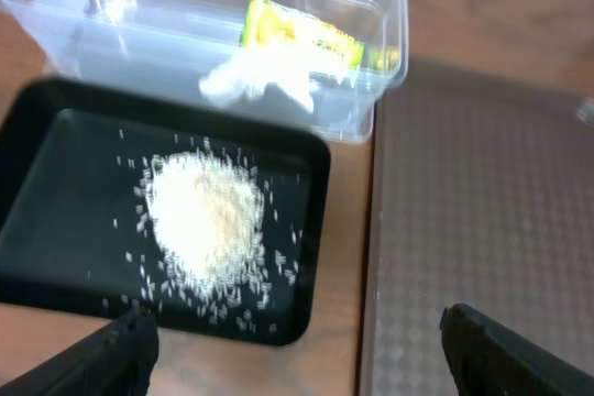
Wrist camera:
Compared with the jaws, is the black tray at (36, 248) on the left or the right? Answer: left
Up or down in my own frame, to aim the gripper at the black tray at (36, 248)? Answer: down
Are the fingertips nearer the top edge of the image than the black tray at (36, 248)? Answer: no
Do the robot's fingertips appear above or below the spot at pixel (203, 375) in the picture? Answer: above
